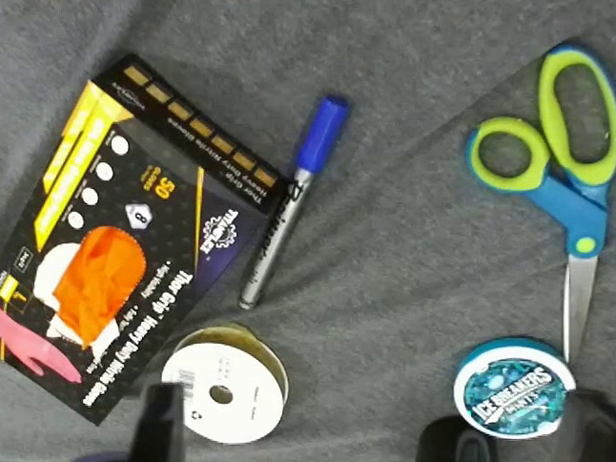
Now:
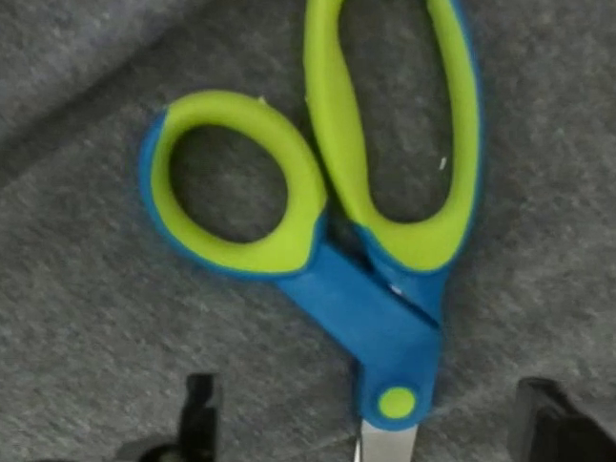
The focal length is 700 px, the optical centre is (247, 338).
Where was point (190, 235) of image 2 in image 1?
[486, 176]
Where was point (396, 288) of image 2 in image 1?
[583, 193]
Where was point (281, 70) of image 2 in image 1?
[529, 104]
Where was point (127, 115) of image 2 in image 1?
[460, 129]
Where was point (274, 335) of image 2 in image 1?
[524, 217]
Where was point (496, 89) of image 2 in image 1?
out of view
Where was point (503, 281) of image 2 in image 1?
out of view
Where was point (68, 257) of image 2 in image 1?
[432, 188]
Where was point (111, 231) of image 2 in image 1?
[451, 176]
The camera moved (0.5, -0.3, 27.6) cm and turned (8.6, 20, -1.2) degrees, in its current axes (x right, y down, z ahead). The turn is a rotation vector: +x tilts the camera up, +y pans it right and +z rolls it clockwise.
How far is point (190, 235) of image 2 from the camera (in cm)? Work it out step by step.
In image 1: (486, 176)
Lens distortion: small
With the camera's turn undone = (486, 176) rotated by (-8.6, -20, 1.2) degrees = (232, 293)
Parallax in y = 293 − 235 = 58 px
Pixels from centre = 293 − 338 = -45 px
Depth = (focal length × move down − pixels from centre × move ahead) / parallax = (700 × (-0.3) − (-45) × 27.6) / 58 = (-210 − (-1242)) / 58 = 1032 / 58 = 17.8 cm
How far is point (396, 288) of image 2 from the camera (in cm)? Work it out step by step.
In image 1: (583, 193)
Lens distortion: small
With the camera's turn undone = (583, 193) rotated by (-8.6, -20, 1.2) degrees = (314, 313)
Parallax in x = 314 − 396 = -82 px
Pixels from centre = 314 − 247 = 67 px
Depth = (focal length × move right − pixels from centre × move ahead) / parallax = (700 × 0.5 − 67 × 27.6) / (-82) = (350 − 1849.2) / (-82) = -1499.2 / (-82) = 18.3 cm
